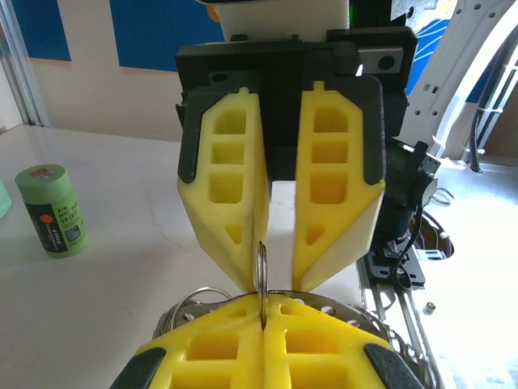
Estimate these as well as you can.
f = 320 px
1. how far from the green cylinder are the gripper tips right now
roughly 35.2 centimetres
